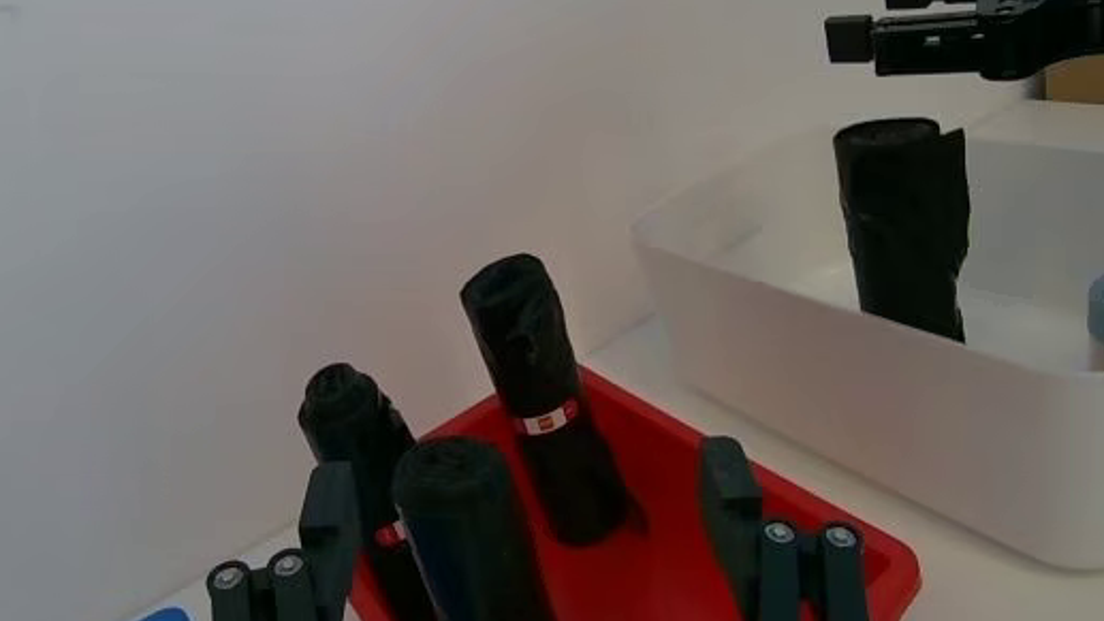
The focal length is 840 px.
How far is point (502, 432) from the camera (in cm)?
47.9
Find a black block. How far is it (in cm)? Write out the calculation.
Pixel: (470, 543)
Endpoints: (420, 567), (529, 531)
Apparent size = √((529 - 420)² + (567 - 531)²) = 115 px
Actual size ≈ 3.8 cm
Distance = focal length × actual size / apparent size = 840 × 3.8 / 115 = 27.8 cm
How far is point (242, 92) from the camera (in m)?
0.478
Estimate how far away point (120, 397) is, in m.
0.473
